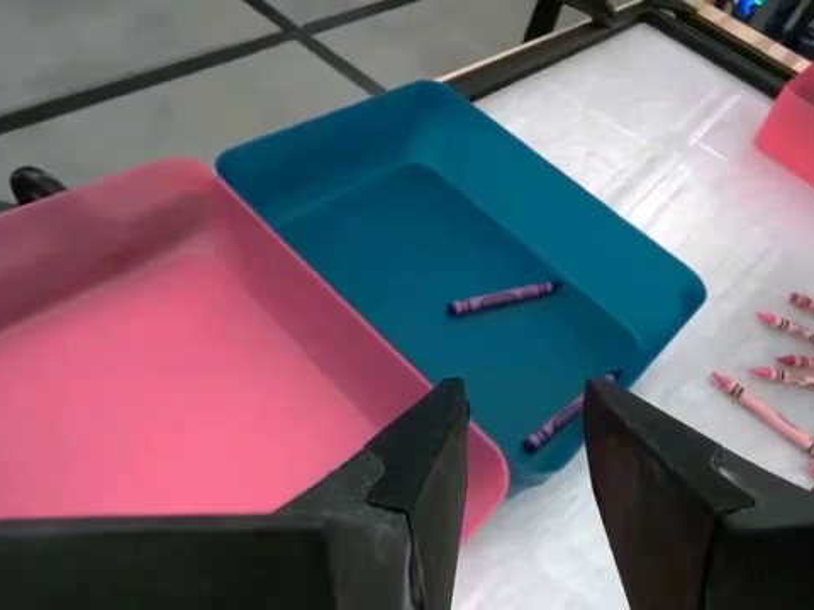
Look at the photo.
Along where the gripper points, the separation between its tips and the purple crayon located at x=535, y=290 is 28 cm.
The left/right gap between the gripper fingers and the purple crayon located at x=535, y=290 measures 3 cm right.
The pink tray located at x=161, y=378 is located 25 cm from the end effector's fingertips.
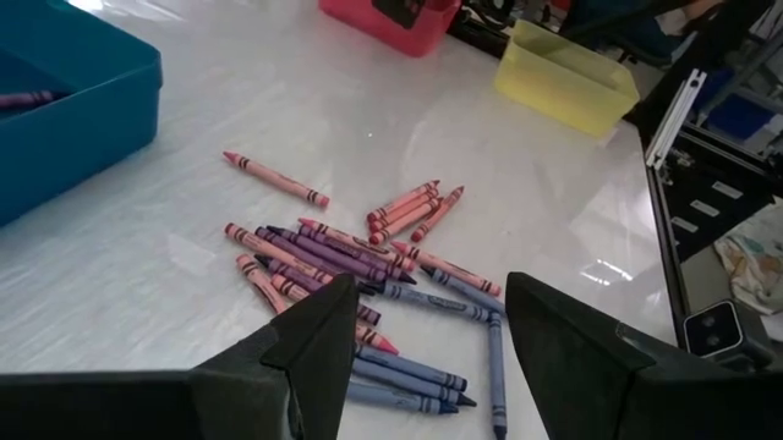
Along where the gripper points, the separation between its tips and the pink crayon located at x=253, y=169 is 21 cm.
The left/right gap between the gripper fingers and the blue crayon located at x=395, y=362 measures 1 cm left.
The purple crayon located at x=365, y=257 is located 18 cm from the end effector's fingertips.
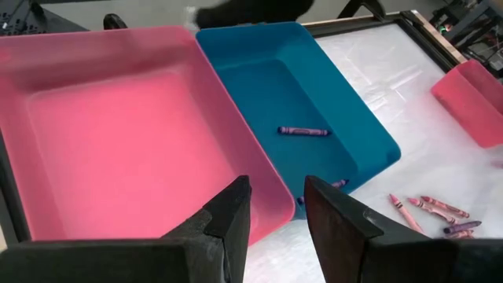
Along where the gripper points, the separation between its tips and the blue tray located at x=291, y=90 is 32 cm.
The left/right gap between the gripper fingers and the blue tray located at x=291, y=90 measures 5 cm right.
The pink tray located at x=126, y=132 is located 22 cm from the end effector's fingertips.
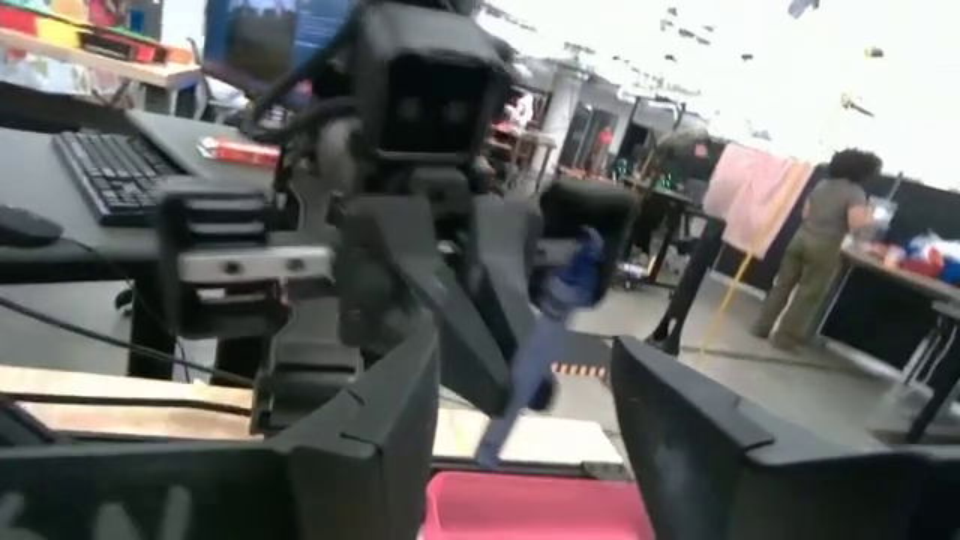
Along where the gripper points, the separation between its tips and the pink tray located at x=504, y=507 is 27 cm.
